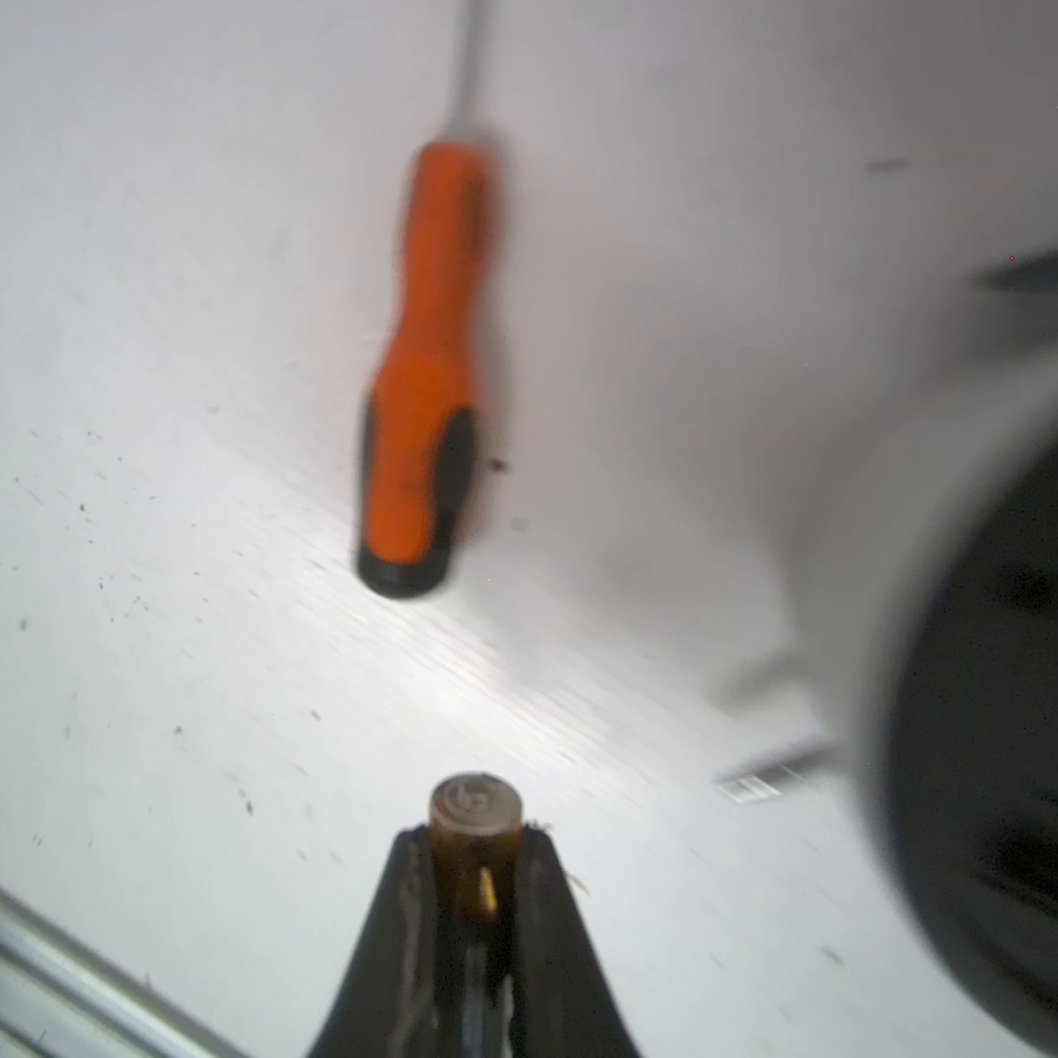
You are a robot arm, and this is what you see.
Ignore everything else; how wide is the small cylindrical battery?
around 1.1 cm
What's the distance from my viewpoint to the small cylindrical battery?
around 7.9 cm
